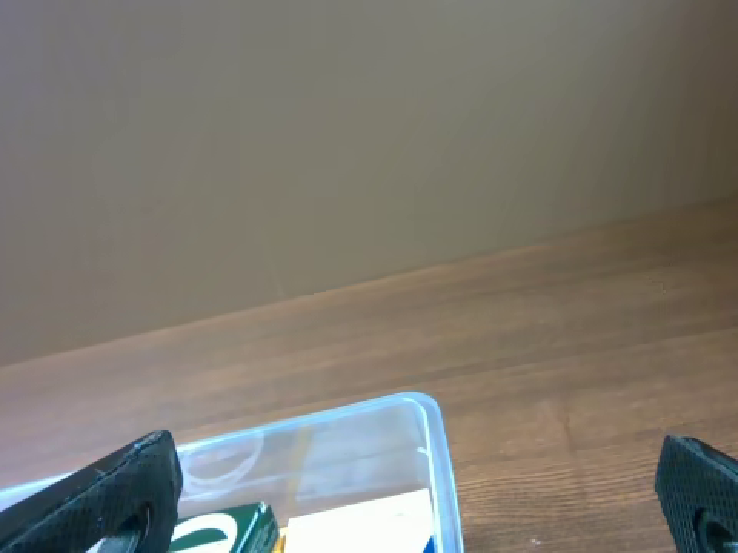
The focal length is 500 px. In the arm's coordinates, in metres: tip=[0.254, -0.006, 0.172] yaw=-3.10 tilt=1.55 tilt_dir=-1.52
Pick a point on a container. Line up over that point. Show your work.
Container: pixel (363, 452)
Where the gripper would land: below the image
Error right in the image ≈ -0.068 m
Error up in the image ≈ 0.131 m
Image right, in the arm's axes = (cos(yaw), sin(yaw)) = (cos(-3.10), sin(-3.10)) = (-0.999, -0.042)
Image up, in the arm's axes = (-sin(yaw), cos(yaw)) = (0.042, -0.999)
Move = error right × image right + error up × image up = -0.068 × (-0.999, -0.042) + 0.131 × (0.042, -0.999) = (0.073, -0.128) m
New position = tip + move = (0.254, -0.006) + (0.073, -0.128) = (0.327, -0.134) m
Length of the move = √(0.073² + (-0.128)²) = 0.147 m
Lined up before the move (within 0.02 m)? 0.147 ≥ 0.02, so no
